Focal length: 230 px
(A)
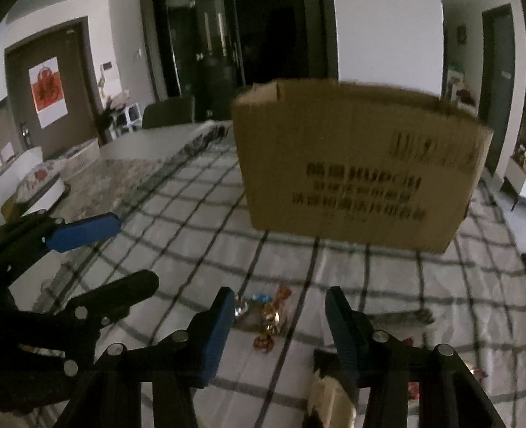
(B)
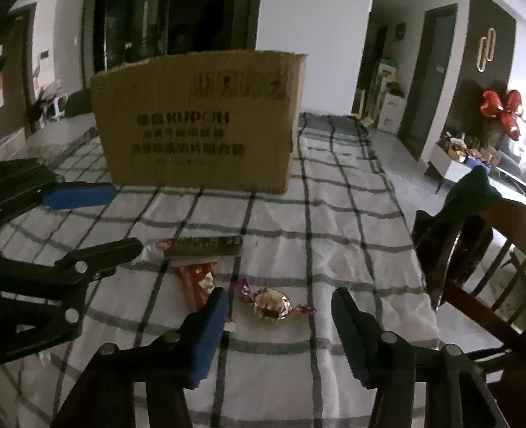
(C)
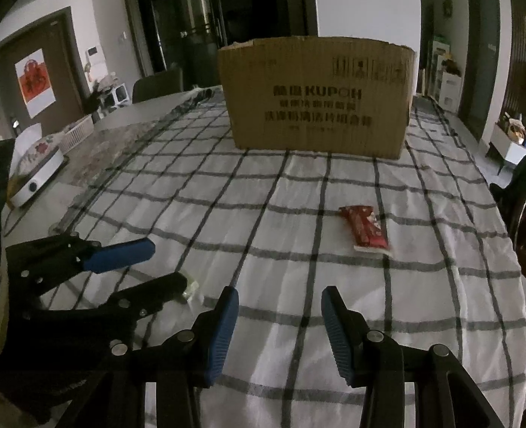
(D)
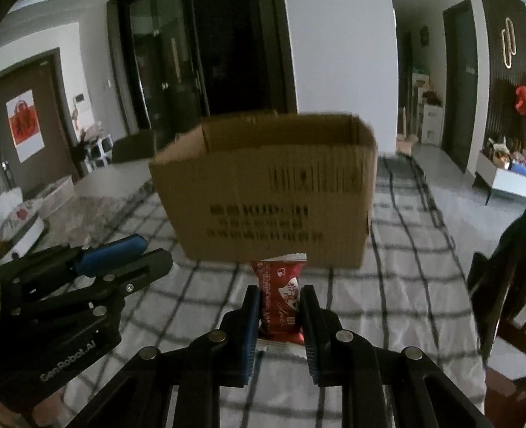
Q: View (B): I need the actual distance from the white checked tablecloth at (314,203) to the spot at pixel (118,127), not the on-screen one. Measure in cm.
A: 23.7 centimetres
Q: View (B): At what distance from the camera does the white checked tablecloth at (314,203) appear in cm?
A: 24.9 centimetres
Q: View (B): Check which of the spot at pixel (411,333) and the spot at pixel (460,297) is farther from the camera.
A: The spot at pixel (460,297)
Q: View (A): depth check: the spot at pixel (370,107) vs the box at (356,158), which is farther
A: The box at (356,158)
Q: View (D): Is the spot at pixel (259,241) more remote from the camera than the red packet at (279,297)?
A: Yep
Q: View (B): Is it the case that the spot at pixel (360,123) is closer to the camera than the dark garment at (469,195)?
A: Nope
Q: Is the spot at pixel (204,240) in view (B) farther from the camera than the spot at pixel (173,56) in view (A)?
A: Nope
